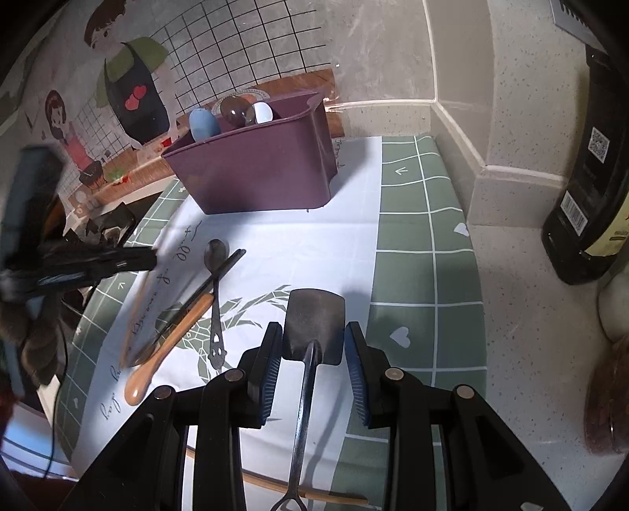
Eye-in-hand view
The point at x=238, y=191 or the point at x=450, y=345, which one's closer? point at x=450, y=345
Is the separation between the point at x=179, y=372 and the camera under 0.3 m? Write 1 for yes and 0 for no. 1
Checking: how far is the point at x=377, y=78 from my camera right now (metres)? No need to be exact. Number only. 0.26
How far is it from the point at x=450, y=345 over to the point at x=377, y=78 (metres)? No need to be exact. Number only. 0.35
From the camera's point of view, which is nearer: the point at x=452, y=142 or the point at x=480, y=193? point at x=480, y=193
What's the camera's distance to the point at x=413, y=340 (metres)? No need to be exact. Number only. 0.15
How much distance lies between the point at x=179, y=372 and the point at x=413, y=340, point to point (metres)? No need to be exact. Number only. 0.19
